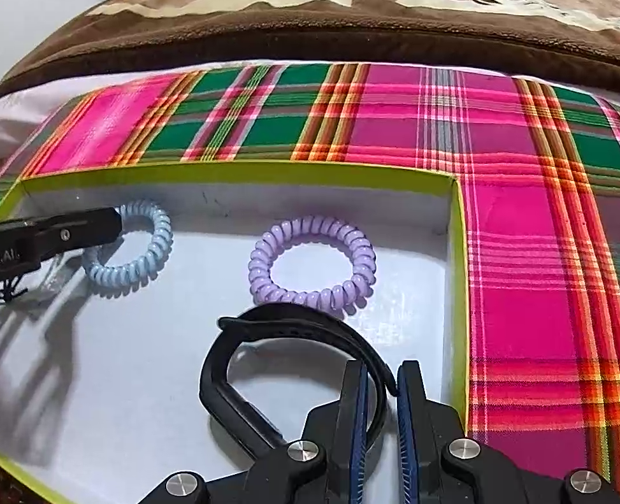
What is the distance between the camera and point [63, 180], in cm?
20.8
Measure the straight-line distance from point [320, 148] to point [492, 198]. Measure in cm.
10.0
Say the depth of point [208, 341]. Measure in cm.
15.4
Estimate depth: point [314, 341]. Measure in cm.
13.5
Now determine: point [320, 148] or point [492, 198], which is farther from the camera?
point [320, 148]
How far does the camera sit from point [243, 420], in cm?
11.3
